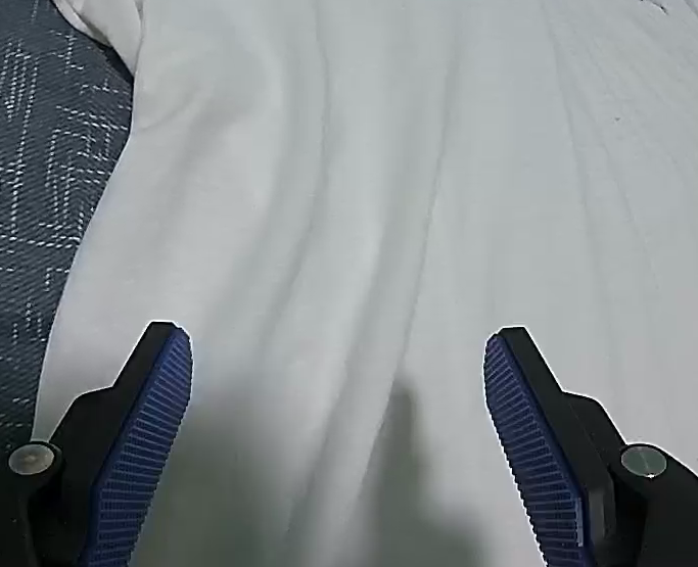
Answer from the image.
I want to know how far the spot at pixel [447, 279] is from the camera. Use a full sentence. Along the camera's viewing axis, the spot at pixel [447, 279] is 0.188 meters out.
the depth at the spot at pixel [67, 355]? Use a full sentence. From the viewpoint of this photo, the spot at pixel [67, 355] is 0.130 meters away.
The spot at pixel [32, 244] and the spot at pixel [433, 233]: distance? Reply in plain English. Straight-line distance, the spot at pixel [32, 244] to the spot at pixel [433, 233]: 0.114 meters.
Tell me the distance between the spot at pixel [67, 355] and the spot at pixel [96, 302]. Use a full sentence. The segment joining the spot at pixel [67, 355] and the spot at pixel [96, 302] has a length of 0.014 meters.
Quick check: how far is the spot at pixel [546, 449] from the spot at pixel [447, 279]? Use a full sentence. As the crow flies, the spot at pixel [546, 449] to the spot at pixel [447, 279] is 0.106 meters.
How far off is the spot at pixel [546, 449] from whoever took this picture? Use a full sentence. From where the picture was taken, the spot at pixel [546, 449] is about 0.085 meters away.
